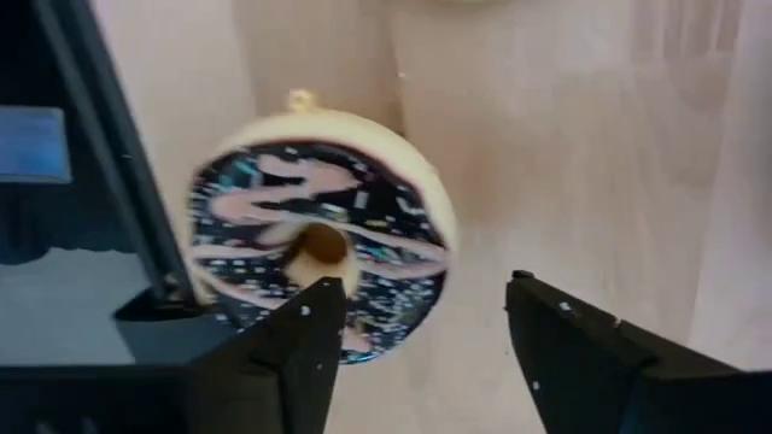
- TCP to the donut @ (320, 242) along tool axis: 0.7 inches
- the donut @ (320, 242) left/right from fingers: Left: 1.3 inches
